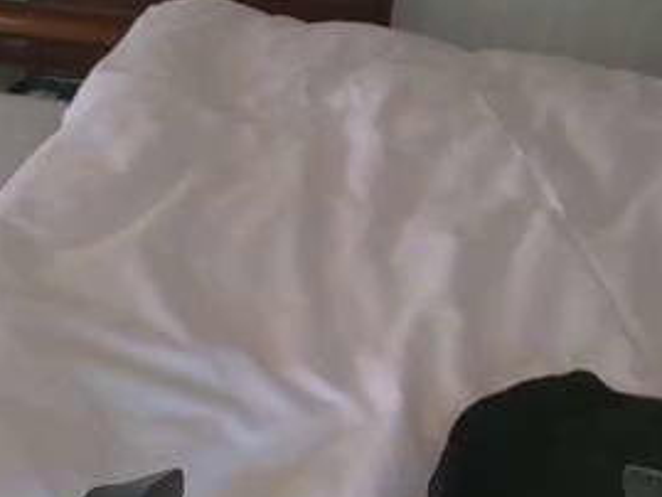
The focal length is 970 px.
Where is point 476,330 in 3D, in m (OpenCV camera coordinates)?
(0.096, 0.055, 0.642)

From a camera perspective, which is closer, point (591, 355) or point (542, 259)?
point (591, 355)

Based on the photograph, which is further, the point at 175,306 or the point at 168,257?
the point at 168,257

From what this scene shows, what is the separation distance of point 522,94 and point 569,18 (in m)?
2.438

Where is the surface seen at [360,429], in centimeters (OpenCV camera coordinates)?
(1.6, 9.7, 52.0)

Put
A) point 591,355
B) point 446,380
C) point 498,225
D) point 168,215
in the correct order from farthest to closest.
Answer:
1. point 498,225
2. point 168,215
3. point 591,355
4. point 446,380

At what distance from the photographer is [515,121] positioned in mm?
1168

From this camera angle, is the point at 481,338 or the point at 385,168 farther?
the point at 385,168

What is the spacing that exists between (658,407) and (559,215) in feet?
1.115

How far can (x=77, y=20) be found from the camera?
1.662m

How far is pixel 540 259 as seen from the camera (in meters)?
0.769

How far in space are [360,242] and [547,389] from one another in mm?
255

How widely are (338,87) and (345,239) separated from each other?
1.682ft

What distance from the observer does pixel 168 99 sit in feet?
3.290

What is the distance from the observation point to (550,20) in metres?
3.640

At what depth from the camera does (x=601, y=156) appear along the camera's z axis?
110.7 centimetres

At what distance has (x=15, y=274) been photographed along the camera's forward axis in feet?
1.893

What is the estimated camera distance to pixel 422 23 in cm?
362.5

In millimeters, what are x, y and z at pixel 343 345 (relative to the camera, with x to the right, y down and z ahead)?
(8, 62, 616)

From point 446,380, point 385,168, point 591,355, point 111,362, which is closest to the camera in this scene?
point 111,362

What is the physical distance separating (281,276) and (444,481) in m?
0.294

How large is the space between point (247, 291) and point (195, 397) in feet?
0.469

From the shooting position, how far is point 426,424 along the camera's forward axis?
1.714ft
